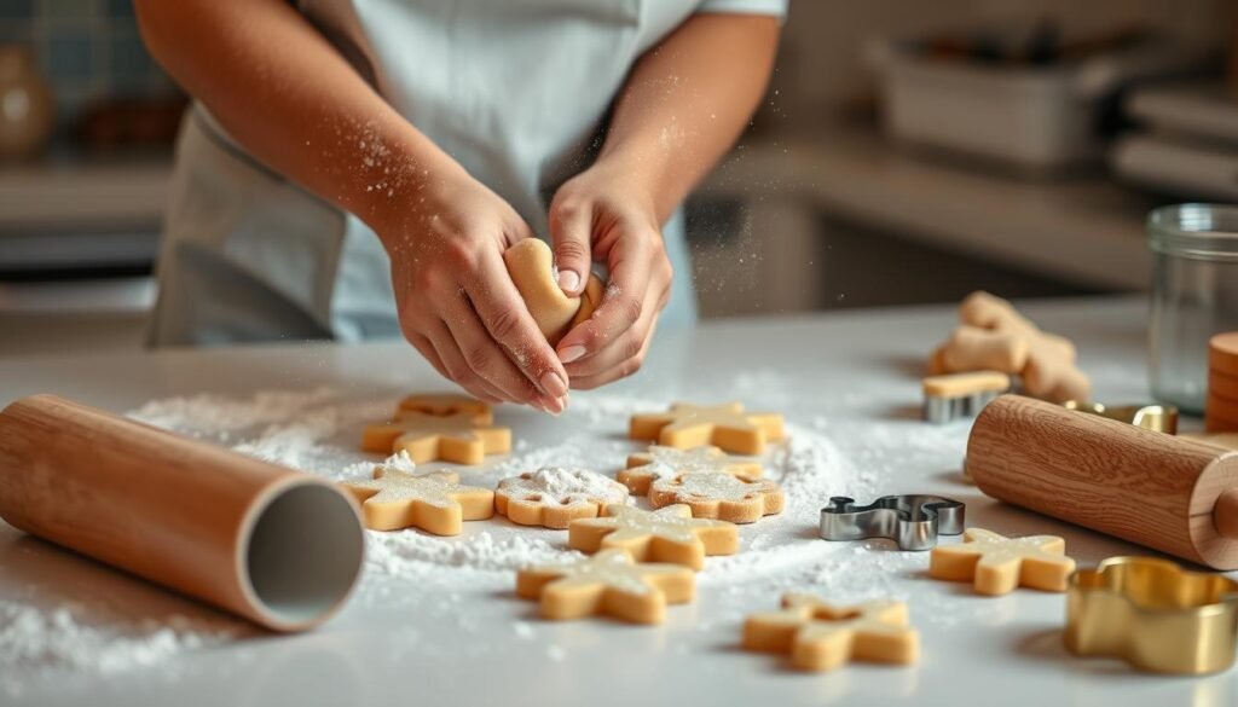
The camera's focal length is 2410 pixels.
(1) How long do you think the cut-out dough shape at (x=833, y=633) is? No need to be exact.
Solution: About 8 cm
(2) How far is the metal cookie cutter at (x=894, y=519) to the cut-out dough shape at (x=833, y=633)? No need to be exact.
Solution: About 16 cm
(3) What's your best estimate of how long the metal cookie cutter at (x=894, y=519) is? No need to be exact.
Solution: About 7 cm
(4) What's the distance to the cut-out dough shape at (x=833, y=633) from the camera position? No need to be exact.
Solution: About 105 cm
